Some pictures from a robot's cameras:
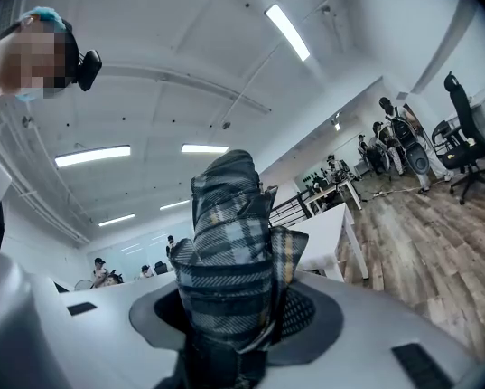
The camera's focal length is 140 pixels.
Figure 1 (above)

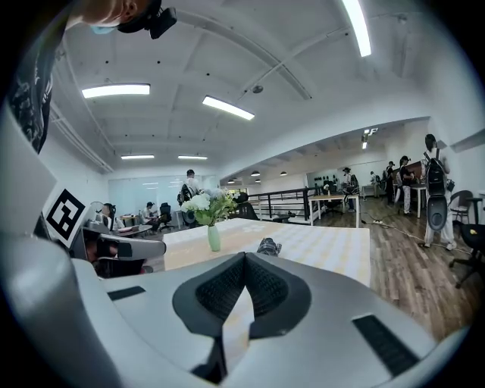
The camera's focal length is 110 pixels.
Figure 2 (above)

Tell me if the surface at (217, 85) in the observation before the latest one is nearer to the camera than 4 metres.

yes

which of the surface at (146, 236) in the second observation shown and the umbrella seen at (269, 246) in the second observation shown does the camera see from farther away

the surface at (146, 236) in the second observation shown

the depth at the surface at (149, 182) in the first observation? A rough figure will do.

about 4.4 metres

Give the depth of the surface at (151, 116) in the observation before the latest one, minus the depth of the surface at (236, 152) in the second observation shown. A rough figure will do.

-2.8 metres

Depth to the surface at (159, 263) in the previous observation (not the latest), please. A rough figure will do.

about 4.6 metres

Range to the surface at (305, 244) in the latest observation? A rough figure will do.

about 0.5 metres

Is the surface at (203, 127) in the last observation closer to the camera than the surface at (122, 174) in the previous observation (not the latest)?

no

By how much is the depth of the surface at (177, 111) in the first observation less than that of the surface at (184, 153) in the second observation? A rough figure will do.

2.7 metres

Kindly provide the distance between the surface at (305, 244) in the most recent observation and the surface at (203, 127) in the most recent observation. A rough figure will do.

about 5.0 metres

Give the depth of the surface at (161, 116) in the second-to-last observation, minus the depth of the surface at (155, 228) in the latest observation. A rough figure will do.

-1.2 metres

